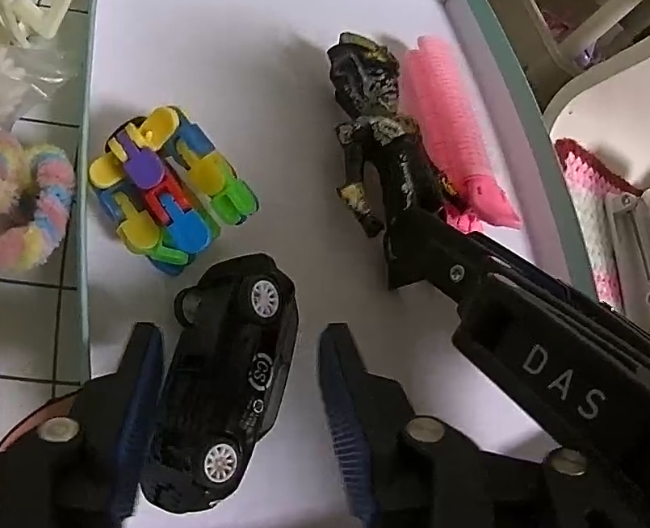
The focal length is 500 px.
Depth to the spot at (626,95), please. Use mm. Return JSON.
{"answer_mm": 284}
The spot at (7,331) and the spot at (33,461): which one is nearer to the camera? Return JSON.
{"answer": "spot at (33,461)"}
Does the spot at (93,10) fall at a range of less than 200 mm from the camera? Return JSON.
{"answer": true}
